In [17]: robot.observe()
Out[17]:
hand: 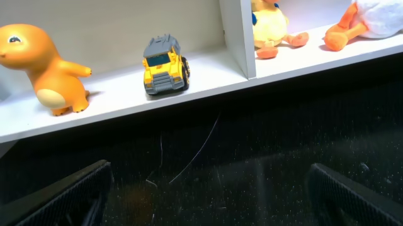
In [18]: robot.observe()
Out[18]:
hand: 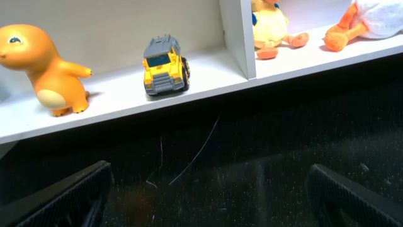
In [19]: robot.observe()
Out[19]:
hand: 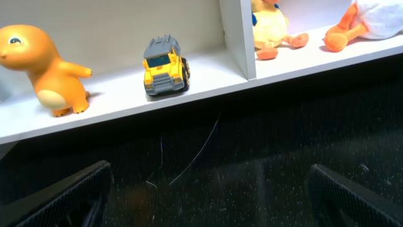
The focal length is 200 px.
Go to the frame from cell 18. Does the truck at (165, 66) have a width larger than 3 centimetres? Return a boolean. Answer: True
